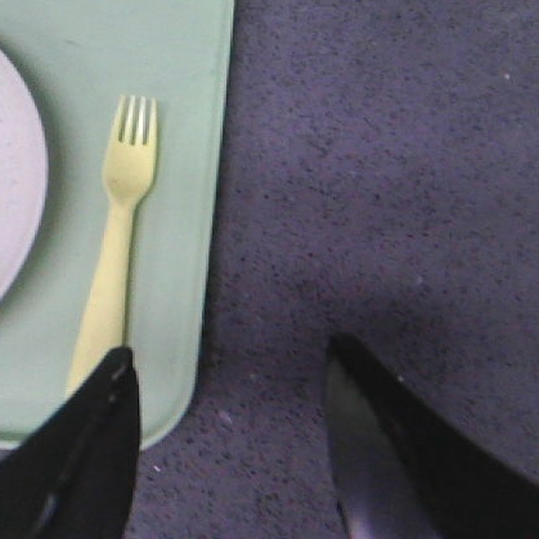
Query: Which way should a virtual pan shift the view, left or right, so that the light-green tray at x=99, y=17 drifts toward the edge?
Result: right
Query: Suppose the picture is rotated 270 degrees clockwise. Is the yellow fork at x=129, y=171 then in the top or bottom half?
Result: bottom
